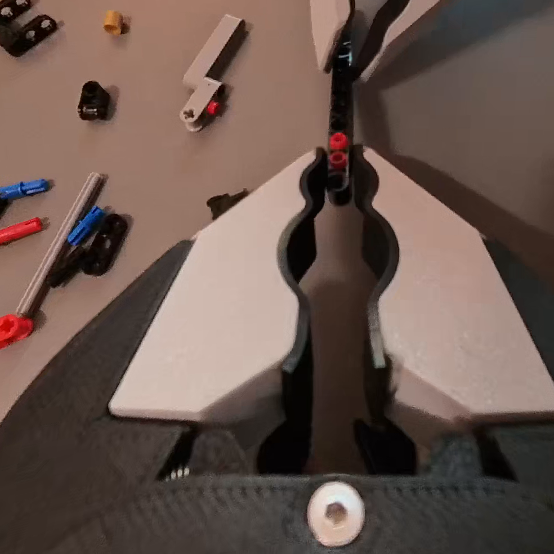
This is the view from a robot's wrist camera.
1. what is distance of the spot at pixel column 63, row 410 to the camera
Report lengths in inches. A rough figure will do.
~3 in
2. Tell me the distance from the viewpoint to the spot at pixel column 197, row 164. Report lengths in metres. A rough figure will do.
~0.18 m
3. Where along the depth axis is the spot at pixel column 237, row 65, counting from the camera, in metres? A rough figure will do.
~0.19 m
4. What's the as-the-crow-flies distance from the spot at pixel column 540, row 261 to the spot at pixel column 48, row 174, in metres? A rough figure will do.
~0.19 m
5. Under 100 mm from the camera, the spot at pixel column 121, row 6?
no
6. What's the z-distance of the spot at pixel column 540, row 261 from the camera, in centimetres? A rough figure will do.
~15 cm
